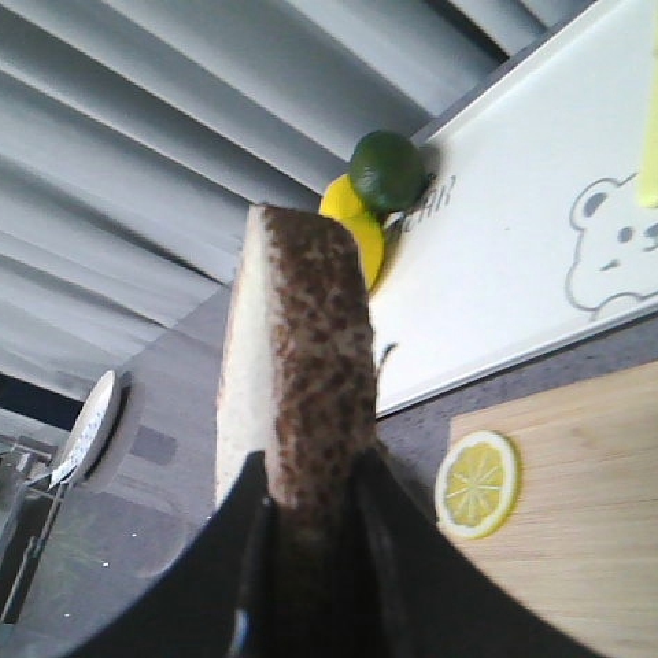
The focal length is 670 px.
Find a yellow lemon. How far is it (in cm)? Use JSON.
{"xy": [479, 473], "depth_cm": 36.5}
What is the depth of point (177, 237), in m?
0.939
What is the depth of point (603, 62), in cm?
46.9
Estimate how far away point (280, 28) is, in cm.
64.4
